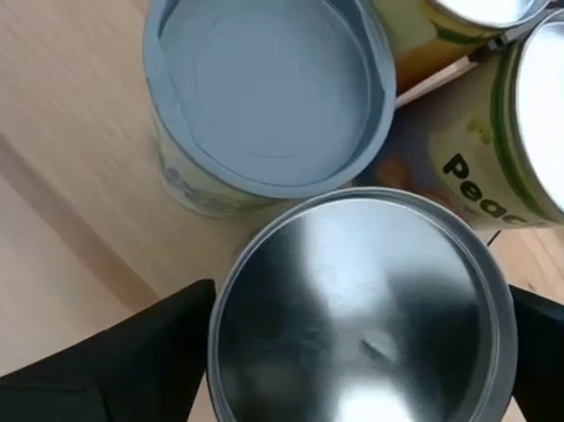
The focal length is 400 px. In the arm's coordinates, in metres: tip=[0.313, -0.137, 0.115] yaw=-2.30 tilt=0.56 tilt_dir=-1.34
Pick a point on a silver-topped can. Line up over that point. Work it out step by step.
Silver-topped can: pixel (356, 323)
Going straight down, the gripper lands at: (355, 292)
Offset right in the picture ≈ -0.011 m
Offset up in the picture ≈ -0.004 m
Picture right, in the arm's axes = (cos(yaw), sin(yaw)) = (cos(-2.30), sin(-2.30)) = (-0.666, -0.746)
Picture up, in the arm's axes = (-sin(yaw), cos(yaw)) = (0.746, -0.666)
Move = offset right × picture right + offset up × picture up = -0.011 × (-0.666, -0.746) + (-0.004) × (0.746, -0.666) = (0.004, 0.011) m
New position = tip + move = (0.313, -0.137) + (0.004, 0.011) = (0.317, -0.126) m
Distance to move = √(0.004² + 0.011²) = 0.012 m
Lined up before moving (within 0.02 m)? 0.012 < 0.02, so yes
